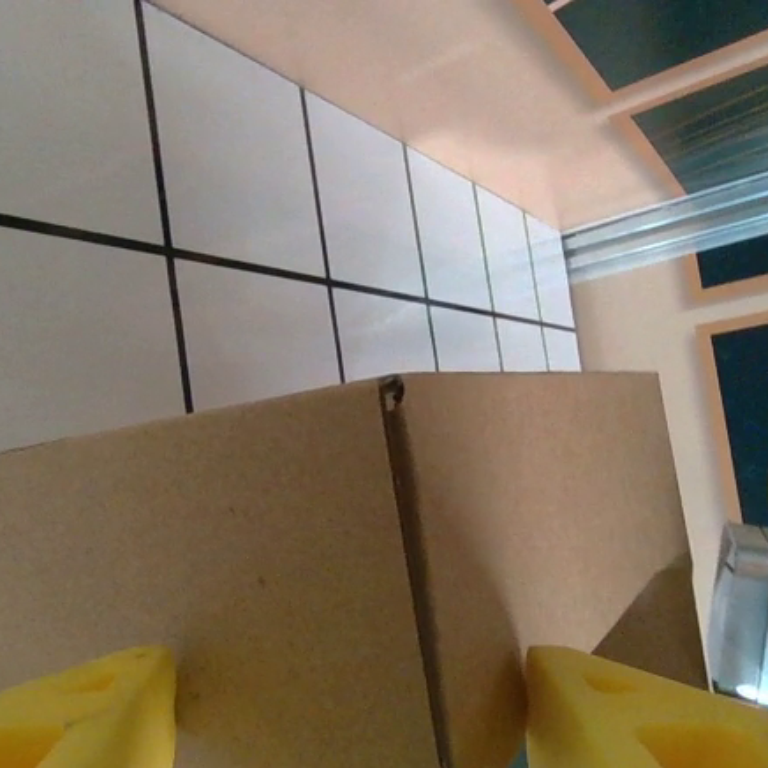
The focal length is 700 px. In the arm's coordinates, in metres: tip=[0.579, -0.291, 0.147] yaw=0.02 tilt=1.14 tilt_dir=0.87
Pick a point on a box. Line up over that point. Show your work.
Box: at (349, 555)
Where the gripper would land: (343, 680)
Gap right in the image: about -0.012 m
Gap up in the image: about 0.015 m
Image right, in the arm's axes = (cos(yaw), sin(yaw)) = (cos(0.02), sin(0.02)) = (1.000, 0.020)
Image up, in the arm's axes = (-sin(yaw), cos(yaw)) = (-0.020, 1.000)
Move = gap right * image right + gap up * image up = -0.012 * (1.000, 0.020) + 0.015 * (-0.020, 1.000) = (-0.012, 0.015) m
Target = tip + move = (0.579, -0.291) + (-0.012, 0.015) = (0.567, -0.276) m
Length of the move = sqrt((-0.012)^2 + 0.015^2) = 0.019 m
Lined up to begin with (within 0.02 m)? 0.019 < 0.02, so yes
